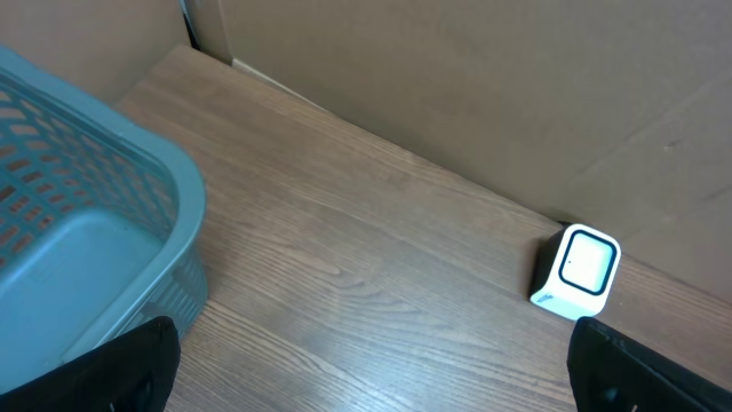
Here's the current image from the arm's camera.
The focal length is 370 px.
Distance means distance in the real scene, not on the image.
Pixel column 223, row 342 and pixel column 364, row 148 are 0.379 m apart.
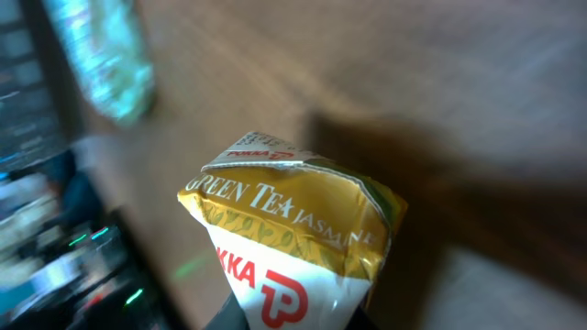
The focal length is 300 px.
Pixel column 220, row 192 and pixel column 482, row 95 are 0.069 m apart.
